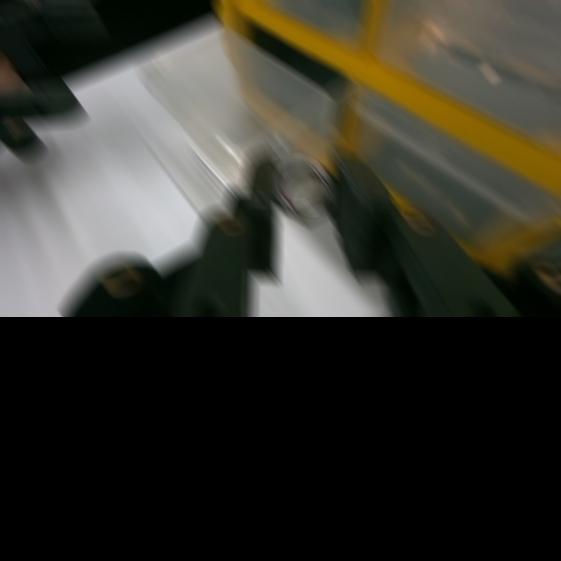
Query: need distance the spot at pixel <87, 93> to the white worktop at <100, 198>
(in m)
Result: Just about 0.166 metres.
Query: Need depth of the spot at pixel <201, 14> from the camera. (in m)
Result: It's about 1.209 metres away.
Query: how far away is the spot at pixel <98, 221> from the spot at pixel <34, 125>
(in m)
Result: That's roughly 0.168 metres.
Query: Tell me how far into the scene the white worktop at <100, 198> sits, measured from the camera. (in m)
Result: It's 0.258 metres away.
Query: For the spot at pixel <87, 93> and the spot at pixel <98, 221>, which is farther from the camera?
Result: The farther one is the spot at pixel <87, 93>.
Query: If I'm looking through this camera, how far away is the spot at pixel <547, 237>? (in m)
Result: About 0.139 metres from the camera.
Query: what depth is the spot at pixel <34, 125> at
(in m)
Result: The depth is 0.320 metres.
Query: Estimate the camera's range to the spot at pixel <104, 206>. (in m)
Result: The depth is 0.252 metres.
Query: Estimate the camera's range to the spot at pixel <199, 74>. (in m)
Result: Close to 0.234 metres.
